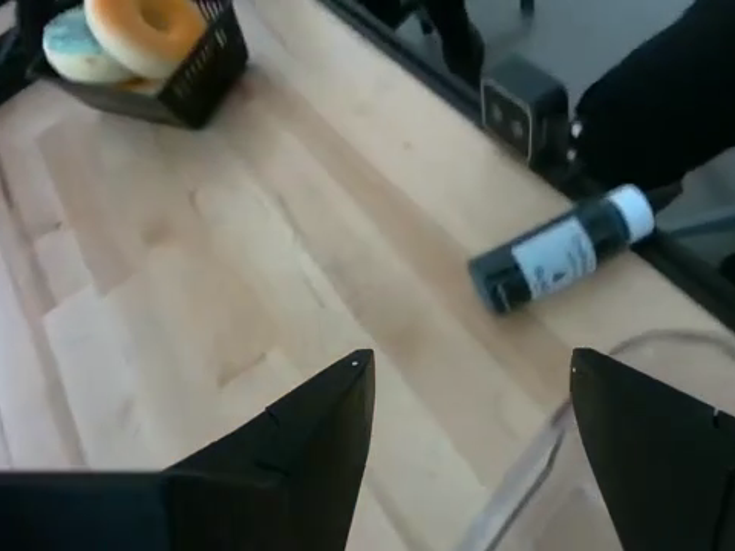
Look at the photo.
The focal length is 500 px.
In which lateral direction, left or right, does the tray at 199,89 sit relative to the gripper?
Answer: Left
What's the remaining forward stroke to the tray at 199,89?
Answer: 30.9 cm
How far is the dark bottle at 556,265 in front of your fingers, counting only the direction they point?
Answer: 13.5 cm
